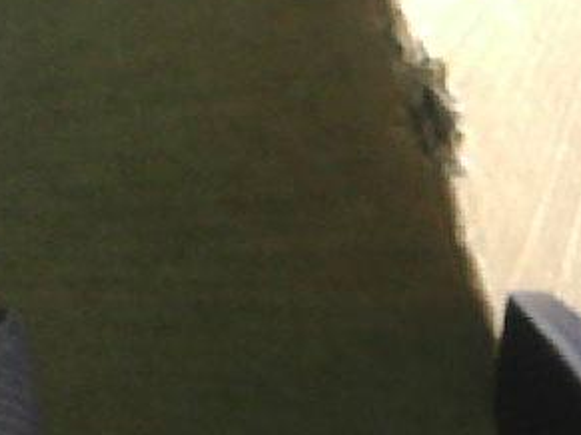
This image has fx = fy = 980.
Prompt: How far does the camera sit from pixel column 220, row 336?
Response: 14.0 centimetres

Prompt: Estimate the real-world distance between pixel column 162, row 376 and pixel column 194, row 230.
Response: 2.7 centimetres

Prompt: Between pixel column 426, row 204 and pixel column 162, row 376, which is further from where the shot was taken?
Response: pixel column 162, row 376

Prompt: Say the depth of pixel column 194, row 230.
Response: 13.2 centimetres

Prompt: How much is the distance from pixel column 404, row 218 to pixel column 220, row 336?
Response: 3.4 centimetres

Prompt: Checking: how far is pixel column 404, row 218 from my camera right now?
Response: 12.1 centimetres

